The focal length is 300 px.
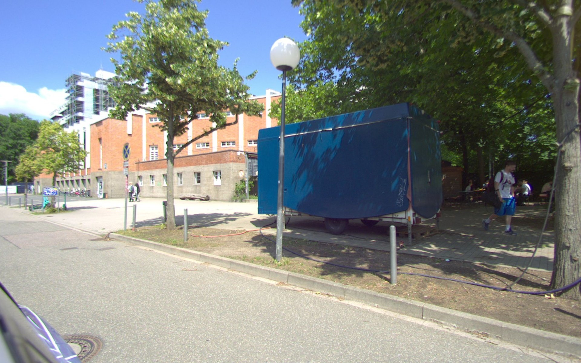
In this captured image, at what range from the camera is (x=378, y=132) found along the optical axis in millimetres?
6812

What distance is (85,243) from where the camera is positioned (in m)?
8.92

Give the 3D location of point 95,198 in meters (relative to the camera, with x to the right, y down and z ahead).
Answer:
(-23.20, 2.14, 36.74)

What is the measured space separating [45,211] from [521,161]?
32.7 metres

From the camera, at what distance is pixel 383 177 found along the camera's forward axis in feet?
22.0

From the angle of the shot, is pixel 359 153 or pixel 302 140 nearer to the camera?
pixel 359 153

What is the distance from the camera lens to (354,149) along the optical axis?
7185 mm

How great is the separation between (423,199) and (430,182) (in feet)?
2.44

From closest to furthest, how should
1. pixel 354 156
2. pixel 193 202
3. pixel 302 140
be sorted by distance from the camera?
1. pixel 354 156
2. pixel 302 140
3. pixel 193 202

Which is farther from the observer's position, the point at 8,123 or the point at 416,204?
the point at 8,123

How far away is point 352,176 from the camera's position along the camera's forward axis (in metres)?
7.21

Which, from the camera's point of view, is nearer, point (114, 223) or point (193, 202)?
point (114, 223)

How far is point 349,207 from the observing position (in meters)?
7.24

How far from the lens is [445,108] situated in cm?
877

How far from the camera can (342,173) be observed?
740 centimetres

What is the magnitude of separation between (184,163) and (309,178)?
23.6 meters

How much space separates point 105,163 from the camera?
34.8m

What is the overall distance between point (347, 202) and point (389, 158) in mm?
1442

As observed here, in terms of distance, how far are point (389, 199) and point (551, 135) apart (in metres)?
15.7

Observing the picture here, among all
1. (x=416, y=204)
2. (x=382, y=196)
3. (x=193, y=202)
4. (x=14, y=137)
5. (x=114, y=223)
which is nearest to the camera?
(x=416, y=204)

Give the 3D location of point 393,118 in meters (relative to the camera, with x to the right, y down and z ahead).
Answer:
(2.35, -1.32, 6.59)

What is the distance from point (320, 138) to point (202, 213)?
11352 millimetres

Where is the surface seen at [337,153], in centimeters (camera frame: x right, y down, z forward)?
(128, -65, 750)
